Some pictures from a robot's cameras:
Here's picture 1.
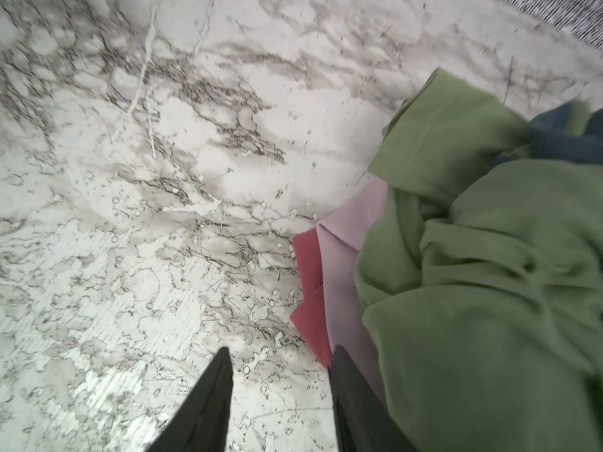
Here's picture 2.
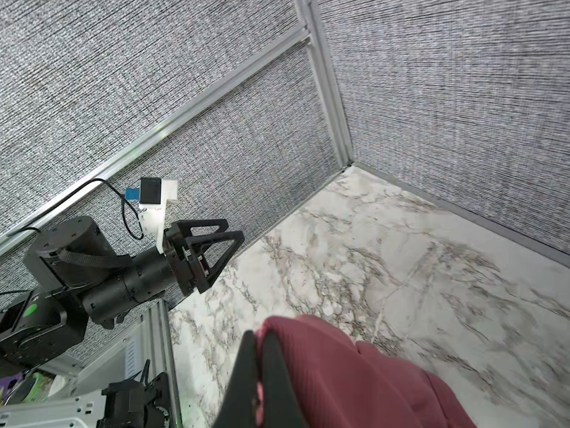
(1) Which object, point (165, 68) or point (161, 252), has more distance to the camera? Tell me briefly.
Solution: Point (165, 68), by depth.
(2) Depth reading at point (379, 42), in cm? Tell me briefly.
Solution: Roughly 49.6 cm.
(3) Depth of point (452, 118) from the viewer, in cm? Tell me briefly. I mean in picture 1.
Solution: Its depth is about 16.6 cm.
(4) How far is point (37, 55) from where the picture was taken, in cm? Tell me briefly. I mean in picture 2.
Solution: Roughly 38.8 cm.
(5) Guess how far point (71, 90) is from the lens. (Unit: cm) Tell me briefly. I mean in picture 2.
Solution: I'd say 43.2 cm.
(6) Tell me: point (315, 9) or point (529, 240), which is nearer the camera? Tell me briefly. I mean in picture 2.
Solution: Point (529, 240) sits closer.
